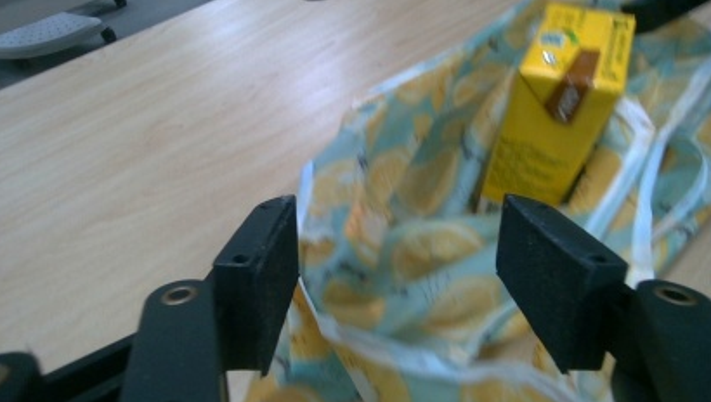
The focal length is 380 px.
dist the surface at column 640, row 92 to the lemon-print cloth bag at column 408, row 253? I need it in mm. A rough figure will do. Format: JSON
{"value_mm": 154}
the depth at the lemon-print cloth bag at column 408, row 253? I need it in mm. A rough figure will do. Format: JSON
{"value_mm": 177}
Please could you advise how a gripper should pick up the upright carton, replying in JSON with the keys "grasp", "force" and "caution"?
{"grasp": "Close the fingers on two opposite sides of the carton, around the middle", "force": "gentle but firm", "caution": "Avoid squeezing hard, as the carton could crush or leak, and keep the fingers clear of the fabric and straps nearby"}
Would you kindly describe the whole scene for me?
A yellow carton stands on a blue-green fabric item printed with lemon-like fruit and trimmed with pale straps, all on a light wood-grain tabletop. Two dark gripper fingers reach in from the bottom of the view. Part of a grey object and the floor can be seen beyond the table at the top left.
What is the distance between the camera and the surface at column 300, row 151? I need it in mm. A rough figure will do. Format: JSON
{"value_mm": 285}
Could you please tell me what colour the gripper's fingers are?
The gripper's fingers are black.
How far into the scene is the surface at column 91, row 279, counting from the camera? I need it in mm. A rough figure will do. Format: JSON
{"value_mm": 230}
